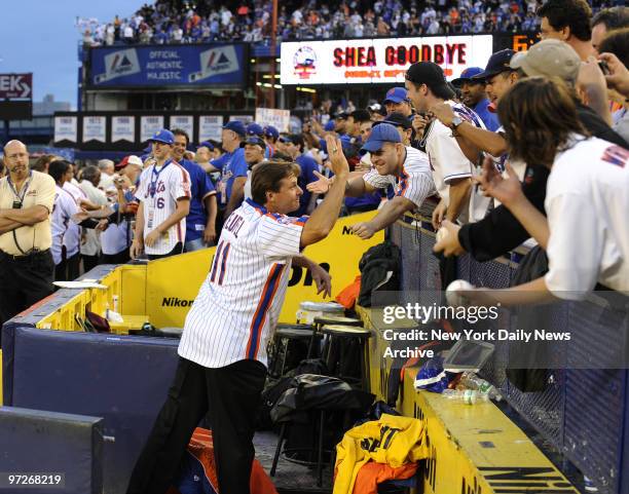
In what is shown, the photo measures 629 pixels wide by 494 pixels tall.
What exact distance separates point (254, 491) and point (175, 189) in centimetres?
500

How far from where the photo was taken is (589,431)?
347 centimetres

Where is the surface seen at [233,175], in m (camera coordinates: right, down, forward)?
(-0.90, -0.80, 10.95)

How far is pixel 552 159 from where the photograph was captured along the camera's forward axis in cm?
289

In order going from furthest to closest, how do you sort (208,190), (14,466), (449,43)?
(449,43) → (208,190) → (14,466)

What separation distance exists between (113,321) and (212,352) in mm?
3435

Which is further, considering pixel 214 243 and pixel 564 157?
pixel 214 243

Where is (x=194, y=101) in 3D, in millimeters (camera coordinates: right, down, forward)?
(-6126, -7467, 50469)

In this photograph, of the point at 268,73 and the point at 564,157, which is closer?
the point at 564,157

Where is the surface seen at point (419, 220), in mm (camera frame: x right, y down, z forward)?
(745, -189, 6980)

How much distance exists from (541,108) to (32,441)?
279cm

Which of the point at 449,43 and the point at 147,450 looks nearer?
the point at 147,450

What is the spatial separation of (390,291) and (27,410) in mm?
3944

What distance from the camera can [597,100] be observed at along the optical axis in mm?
3316

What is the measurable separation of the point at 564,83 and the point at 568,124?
187 mm

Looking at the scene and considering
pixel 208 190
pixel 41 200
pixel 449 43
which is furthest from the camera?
pixel 449 43

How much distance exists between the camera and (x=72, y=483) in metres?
4.41

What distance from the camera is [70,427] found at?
4.39 meters

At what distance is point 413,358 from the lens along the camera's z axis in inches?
220

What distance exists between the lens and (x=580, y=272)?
2684 mm

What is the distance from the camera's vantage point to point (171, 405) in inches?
199

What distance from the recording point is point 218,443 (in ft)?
16.3

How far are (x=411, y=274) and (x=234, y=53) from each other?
39.3m
